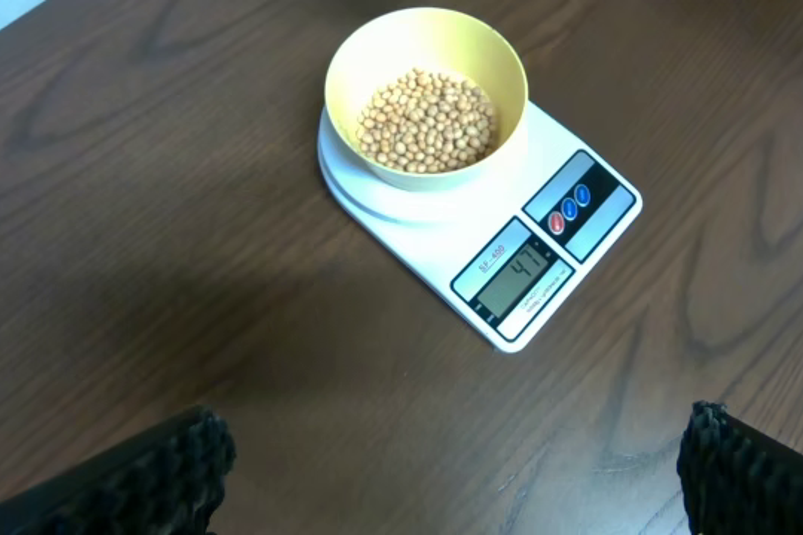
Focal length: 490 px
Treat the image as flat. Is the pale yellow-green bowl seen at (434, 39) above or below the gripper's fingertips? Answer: above
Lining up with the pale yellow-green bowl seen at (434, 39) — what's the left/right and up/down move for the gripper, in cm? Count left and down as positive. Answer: (1.6, -6.8)
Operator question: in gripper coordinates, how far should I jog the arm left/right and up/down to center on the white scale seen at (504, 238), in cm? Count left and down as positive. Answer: (-3.0, 5.1)
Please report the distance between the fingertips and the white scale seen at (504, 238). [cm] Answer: 23.3
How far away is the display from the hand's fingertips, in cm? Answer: 22.8
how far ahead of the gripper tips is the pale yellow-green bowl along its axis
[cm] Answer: 27.8
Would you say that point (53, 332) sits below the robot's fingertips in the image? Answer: no
